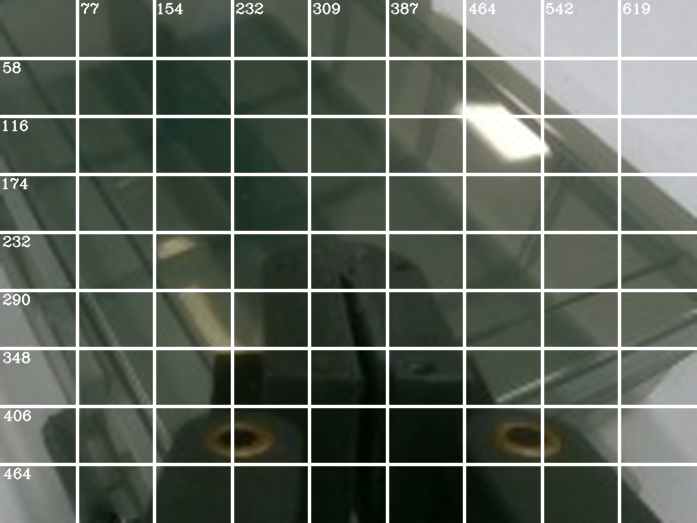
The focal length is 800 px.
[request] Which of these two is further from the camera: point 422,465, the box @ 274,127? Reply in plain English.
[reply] Measured from the camera, the farther of point 422,465 and the box @ 274,127 is the box @ 274,127.
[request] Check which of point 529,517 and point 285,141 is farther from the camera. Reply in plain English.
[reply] Comparing how far point 529,517 and point 285,141 are from the camera, the farther is point 285,141.
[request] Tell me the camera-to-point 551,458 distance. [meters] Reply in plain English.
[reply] The estimated depth of point 551,458 from the camera is 0.071 m.
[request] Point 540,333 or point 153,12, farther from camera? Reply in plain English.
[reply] Between point 540,333 and point 153,12, the more distant from the lens is point 153,12.
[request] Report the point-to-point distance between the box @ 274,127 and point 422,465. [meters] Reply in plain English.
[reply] Measured in 3D, the distance from the box @ 274,127 to point 422,465 is 0.190 m.
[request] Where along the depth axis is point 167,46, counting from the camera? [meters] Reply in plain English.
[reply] Point 167,46 lies at roughly 0.266 m from the camera.
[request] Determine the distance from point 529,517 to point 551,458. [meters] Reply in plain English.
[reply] Going straight from point 529,517 to point 551,458 covers 0.009 m.
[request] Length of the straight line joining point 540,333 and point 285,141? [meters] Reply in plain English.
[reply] Going straight from point 540,333 to point 285,141 covers 0.097 m.
